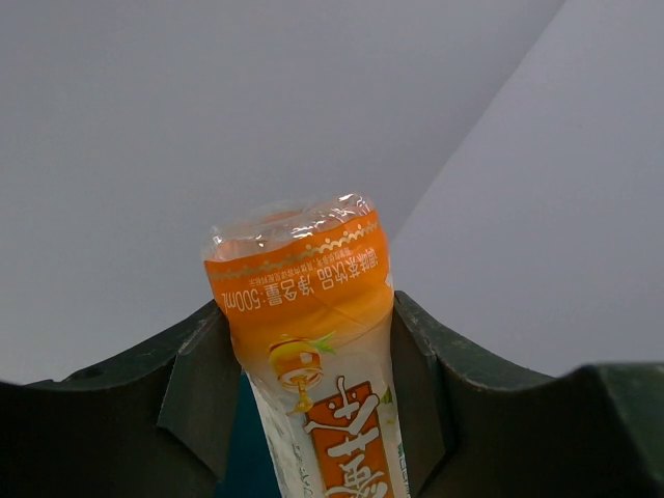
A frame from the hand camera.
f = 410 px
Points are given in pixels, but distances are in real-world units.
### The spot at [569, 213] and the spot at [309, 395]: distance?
47.6 centimetres.

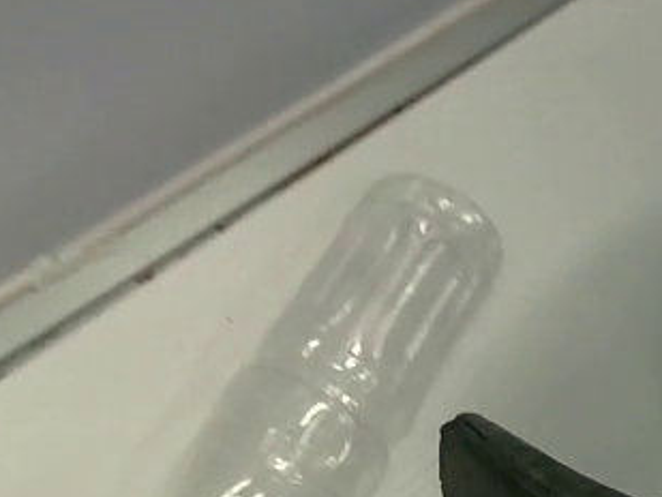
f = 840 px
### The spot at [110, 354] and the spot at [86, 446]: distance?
4.1 centimetres.

